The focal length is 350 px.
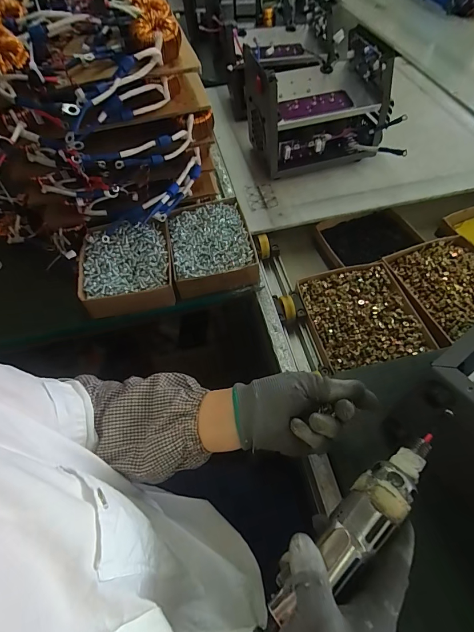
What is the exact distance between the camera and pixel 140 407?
367 millimetres

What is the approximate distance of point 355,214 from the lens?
2.175 feet

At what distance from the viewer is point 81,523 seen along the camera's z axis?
24.3cm

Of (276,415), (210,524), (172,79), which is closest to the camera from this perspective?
(276,415)

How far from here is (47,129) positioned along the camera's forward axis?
0.497 m

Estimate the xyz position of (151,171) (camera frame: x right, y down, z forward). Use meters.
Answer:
(-0.141, -0.239, 0.574)

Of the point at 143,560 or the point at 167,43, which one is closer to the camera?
the point at 143,560

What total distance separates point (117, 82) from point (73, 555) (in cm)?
50.8

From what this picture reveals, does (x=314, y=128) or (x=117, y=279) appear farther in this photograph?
(x=314, y=128)

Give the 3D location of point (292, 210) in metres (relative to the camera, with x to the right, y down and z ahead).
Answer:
(0.106, -0.204, 0.667)

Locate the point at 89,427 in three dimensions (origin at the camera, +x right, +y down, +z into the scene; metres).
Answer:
(-0.152, 0.115, 0.359)

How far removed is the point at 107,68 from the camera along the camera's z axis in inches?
18.46

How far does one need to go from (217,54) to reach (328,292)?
878 mm

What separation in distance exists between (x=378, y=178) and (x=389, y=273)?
0.741 feet

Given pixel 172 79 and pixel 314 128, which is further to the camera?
pixel 314 128

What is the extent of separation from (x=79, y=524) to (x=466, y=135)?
0.983 meters

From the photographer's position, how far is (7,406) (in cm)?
27.6

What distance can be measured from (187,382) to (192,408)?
37 millimetres

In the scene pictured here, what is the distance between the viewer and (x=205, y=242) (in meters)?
0.576

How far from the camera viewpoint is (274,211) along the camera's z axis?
0.665 meters

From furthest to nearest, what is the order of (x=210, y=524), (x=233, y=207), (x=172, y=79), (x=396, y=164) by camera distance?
(x=396, y=164)
(x=233, y=207)
(x=172, y=79)
(x=210, y=524)

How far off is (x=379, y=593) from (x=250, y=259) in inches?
16.59

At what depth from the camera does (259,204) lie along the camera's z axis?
68.3 centimetres
